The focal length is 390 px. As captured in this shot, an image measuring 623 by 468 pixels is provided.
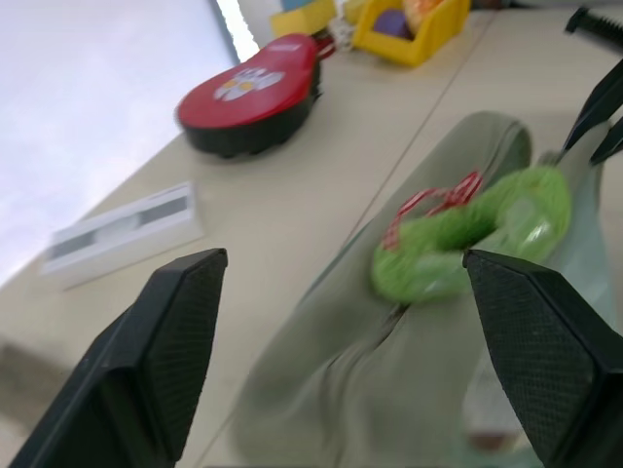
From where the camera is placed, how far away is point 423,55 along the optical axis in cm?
59.5

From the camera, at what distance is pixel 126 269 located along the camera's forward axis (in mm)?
452

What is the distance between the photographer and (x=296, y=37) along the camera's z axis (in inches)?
23.11

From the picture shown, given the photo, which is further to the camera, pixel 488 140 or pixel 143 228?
pixel 143 228

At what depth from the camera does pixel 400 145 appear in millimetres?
474

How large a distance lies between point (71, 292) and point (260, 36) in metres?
0.699

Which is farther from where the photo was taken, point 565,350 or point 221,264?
point 221,264

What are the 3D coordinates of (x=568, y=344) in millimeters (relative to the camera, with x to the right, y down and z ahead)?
(43, 18, 64)

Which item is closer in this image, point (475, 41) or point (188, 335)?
point (188, 335)

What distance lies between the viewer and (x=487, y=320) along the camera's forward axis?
9.3 centimetres

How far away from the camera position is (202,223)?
46.9 cm

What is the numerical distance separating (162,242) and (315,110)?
0.307 m

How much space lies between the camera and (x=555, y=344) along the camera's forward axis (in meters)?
0.066

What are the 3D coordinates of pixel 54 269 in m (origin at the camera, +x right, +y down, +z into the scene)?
(-0.294, 0.039, 0.432)

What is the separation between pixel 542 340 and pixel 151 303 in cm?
7.1

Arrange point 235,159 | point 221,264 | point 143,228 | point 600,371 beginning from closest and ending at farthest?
point 600,371, point 221,264, point 143,228, point 235,159

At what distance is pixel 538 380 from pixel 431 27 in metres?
0.620

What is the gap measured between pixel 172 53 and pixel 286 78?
430 millimetres

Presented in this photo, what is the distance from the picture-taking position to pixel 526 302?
7.5 cm

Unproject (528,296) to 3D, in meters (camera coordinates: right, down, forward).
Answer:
(0.042, 0.012, 0.075)

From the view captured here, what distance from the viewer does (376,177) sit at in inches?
17.55

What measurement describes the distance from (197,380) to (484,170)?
207 mm

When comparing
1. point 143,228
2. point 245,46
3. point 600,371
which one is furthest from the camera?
point 245,46
